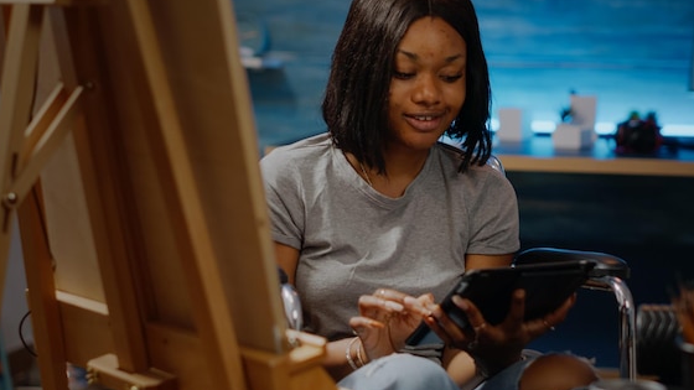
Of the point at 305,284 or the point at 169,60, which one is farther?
the point at 305,284

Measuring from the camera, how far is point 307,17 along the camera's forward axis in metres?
4.32

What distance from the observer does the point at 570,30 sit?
160 inches

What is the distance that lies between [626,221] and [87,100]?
2959mm

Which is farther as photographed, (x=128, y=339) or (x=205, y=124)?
(x=128, y=339)

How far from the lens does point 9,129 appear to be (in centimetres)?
130

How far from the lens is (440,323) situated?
68.1 inches

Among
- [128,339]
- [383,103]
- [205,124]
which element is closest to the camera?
[205,124]

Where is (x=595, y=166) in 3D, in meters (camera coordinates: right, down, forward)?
(0.83, -0.10, 3.52)

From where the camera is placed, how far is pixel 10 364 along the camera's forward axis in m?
3.86

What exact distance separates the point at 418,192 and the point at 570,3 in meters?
2.21

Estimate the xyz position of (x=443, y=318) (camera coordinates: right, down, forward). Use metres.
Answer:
(0.16, 0.20, 1.72)

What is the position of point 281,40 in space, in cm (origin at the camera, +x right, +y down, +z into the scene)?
(-27, -64, 436)

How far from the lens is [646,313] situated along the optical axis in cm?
303

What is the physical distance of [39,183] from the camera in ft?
5.39

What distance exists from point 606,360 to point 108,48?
3061 millimetres

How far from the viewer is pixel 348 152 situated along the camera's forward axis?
2.07 m

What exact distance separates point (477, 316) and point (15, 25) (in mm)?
855

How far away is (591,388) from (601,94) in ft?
9.24

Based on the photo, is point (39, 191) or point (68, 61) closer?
point (68, 61)

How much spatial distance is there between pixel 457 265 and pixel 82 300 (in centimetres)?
76

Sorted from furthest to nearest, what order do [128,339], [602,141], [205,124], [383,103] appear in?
[602,141] → [383,103] → [128,339] → [205,124]

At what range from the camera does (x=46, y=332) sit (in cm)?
168
